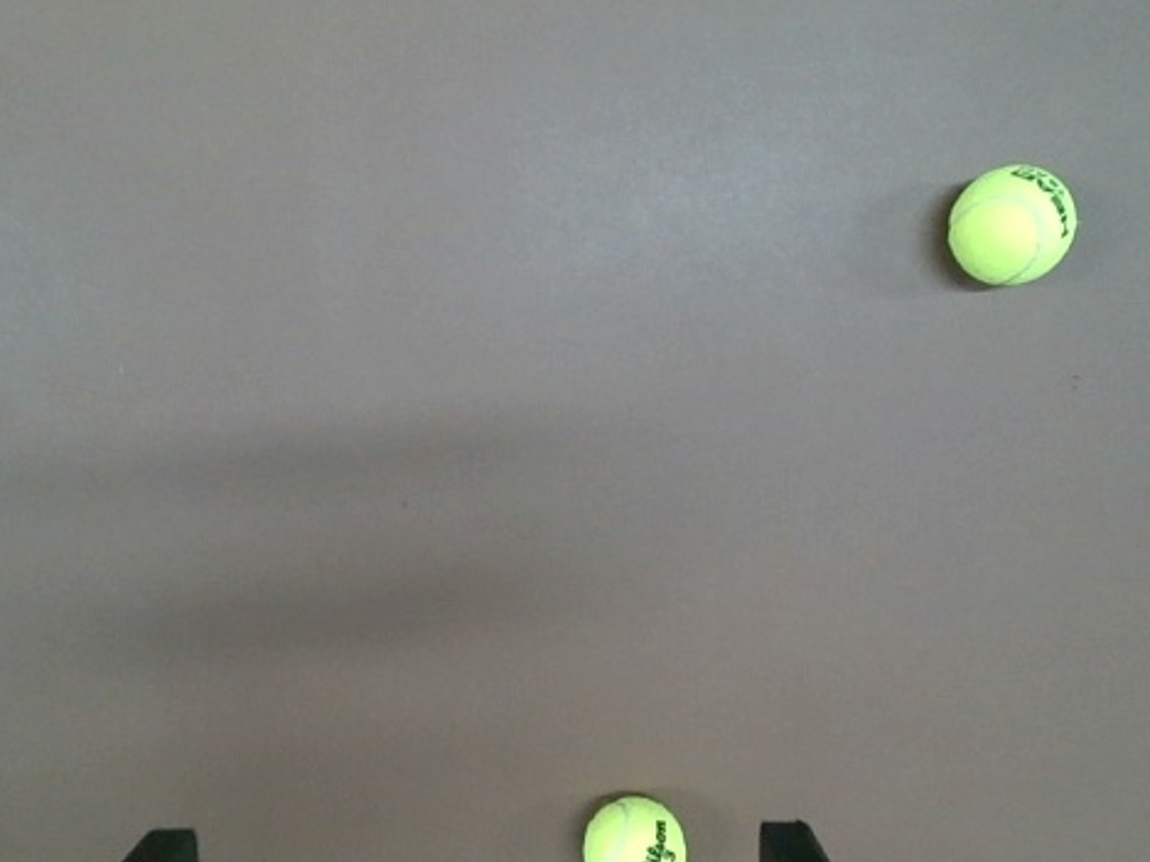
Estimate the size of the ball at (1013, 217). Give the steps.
True size ≈ 6.5 cm
Opposite edges: (1013, 165), (1013, 283)
Size in the image = 283 − 165 = 118 px
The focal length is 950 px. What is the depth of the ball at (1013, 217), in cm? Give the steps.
Depth = focal length × true size / size in the image = 950 × 6.5 / 118 = 52.3 cm
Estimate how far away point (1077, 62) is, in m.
0.56
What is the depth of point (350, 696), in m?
0.65
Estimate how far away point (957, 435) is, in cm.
60.2
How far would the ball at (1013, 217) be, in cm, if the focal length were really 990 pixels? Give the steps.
Depth = focal length × true size / size in the image = 990 × 6.5 / 118 = 54.5 cm
